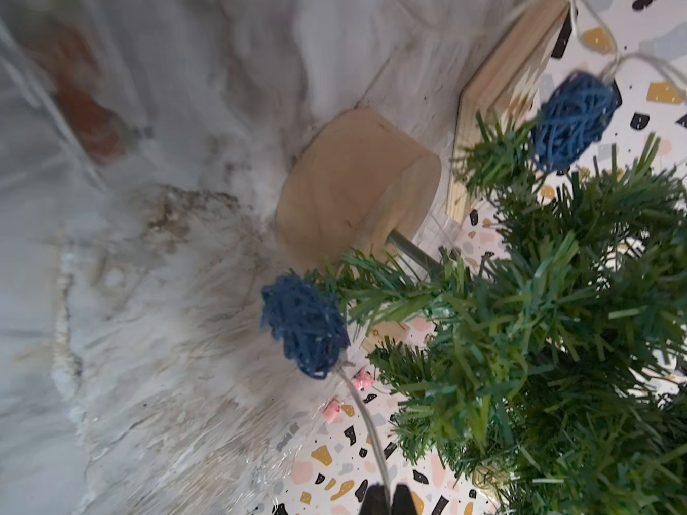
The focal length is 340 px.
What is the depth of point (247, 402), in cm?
34.1
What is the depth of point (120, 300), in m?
0.147
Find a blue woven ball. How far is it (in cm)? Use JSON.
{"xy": [578, 110], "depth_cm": 12.3}
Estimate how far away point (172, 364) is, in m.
0.203
